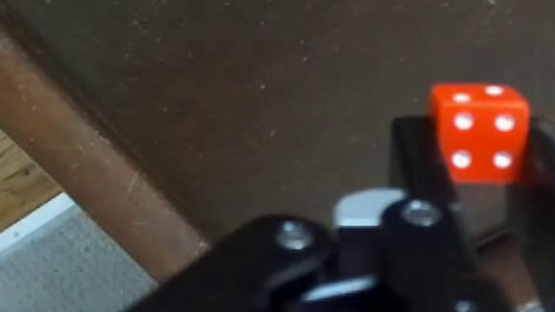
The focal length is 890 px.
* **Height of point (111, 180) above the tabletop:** 1.7 centimetres
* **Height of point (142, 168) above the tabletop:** 0.0 centimetres
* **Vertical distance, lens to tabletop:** 39.7 centimetres
